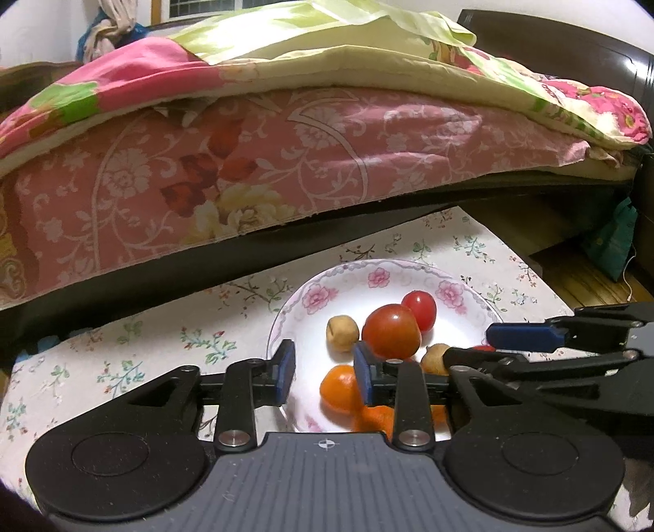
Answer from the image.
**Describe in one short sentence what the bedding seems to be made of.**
It seems to be made of fabric.

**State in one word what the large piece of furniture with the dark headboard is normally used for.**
Sleeping

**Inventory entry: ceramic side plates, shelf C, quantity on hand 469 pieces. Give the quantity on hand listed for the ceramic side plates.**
469 pieces

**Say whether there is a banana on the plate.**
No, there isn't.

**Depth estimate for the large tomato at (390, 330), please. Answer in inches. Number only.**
7.8

